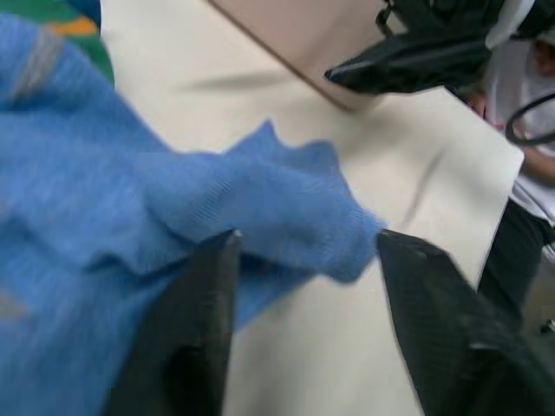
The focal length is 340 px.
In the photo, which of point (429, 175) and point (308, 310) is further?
point (429, 175)

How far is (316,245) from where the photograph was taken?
10.5 cm

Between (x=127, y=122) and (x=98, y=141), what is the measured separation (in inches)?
0.65

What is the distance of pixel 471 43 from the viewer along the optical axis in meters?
0.158

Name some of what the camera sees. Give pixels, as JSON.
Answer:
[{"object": "fabric", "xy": [130, 216]}]

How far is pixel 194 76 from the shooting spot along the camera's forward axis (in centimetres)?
24.3

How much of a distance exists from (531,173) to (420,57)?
87.4cm

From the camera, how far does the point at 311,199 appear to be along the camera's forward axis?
105 millimetres

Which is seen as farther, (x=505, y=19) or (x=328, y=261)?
(x=505, y=19)

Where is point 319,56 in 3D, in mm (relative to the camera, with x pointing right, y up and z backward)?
(35, 130, -297)

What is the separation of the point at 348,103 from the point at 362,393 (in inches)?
9.81

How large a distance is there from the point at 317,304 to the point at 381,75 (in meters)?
0.107

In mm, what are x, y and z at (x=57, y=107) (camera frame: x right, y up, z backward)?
(-88, 39, -135)

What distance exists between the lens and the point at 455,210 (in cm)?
29.1

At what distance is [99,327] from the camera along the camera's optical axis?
0.101m

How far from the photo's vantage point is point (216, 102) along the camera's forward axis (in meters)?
0.234

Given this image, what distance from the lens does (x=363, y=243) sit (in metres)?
0.106

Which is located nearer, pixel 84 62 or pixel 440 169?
pixel 84 62
